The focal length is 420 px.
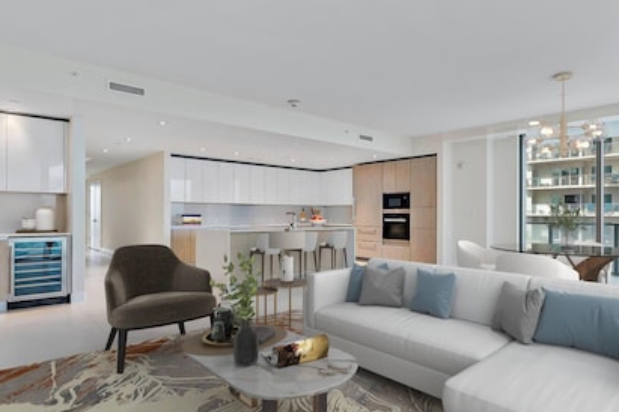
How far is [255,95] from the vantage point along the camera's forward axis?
5385mm

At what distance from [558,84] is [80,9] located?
489cm

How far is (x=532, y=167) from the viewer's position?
7409 mm

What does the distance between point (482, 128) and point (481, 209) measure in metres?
1.46

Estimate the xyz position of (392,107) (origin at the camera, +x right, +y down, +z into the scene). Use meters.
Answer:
(1.17, -1.38, 5.98)

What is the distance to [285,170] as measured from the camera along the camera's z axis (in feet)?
32.6

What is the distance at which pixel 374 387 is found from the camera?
281 centimetres

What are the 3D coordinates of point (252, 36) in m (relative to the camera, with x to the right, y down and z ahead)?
(-0.49, -1.45, 3.64)

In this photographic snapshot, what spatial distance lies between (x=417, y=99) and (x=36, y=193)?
203 inches

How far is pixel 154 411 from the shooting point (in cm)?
246

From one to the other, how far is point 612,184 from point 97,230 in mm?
11785

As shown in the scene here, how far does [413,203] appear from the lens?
27.5ft

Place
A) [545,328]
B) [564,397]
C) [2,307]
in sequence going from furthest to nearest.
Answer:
[2,307]
[545,328]
[564,397]

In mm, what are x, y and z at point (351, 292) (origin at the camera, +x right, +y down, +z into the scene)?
(353, 729, 3524)

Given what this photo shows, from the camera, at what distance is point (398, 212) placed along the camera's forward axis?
8671mm

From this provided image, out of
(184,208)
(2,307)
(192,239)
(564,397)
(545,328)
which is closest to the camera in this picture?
(564,397)

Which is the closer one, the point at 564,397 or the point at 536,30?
the point at 564,397

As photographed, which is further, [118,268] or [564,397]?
[118,268]

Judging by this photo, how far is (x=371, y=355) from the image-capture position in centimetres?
289

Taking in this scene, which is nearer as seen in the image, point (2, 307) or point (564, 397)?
point (564, 397)

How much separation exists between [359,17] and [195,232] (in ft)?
14.3

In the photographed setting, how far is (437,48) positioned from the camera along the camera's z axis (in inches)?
153

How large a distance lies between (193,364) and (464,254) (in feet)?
10.9
